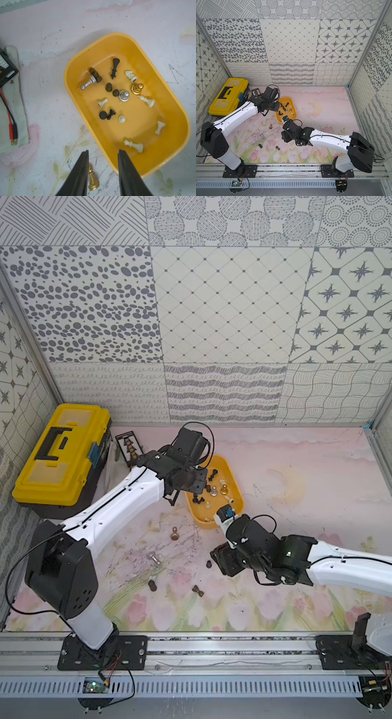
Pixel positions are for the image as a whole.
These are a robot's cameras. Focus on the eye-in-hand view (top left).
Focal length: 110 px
How far would the fingers have to move in a straight line to touch the black king near x=115, y=68? I need it in m. Round it. Answer in a sentence.
Answer: The distance from the fingertips to the black king near x=115, y=68 is 0.20 m.
Give me the side offset to the white knight near x=130, y=76, measured from the fingertips. I need it in m. Round it. Answer in a sentence.
Answer: The TCP must translate sideways to align with the white knight near x=130, y=76, by 0.06 m to the right.
left/right distance from the fingertips to the orange-yellow storage box near x=139, y=128
I need it in m. Round it. Answer in a sentence.
Answer: The off-center distance of the orange-yellow storage box near x=139, y=128 from the gripper centerline is 0.08 m to the right.
I need the approach-axis distance from the fingertips to the white knight near x=130, y=76. I need it in m. Round it. Answer in a sentence.
Answer: Depth-wise, along the approach, the white knight near x=130, y=76 lies in front of the fingers by 0.19 m.
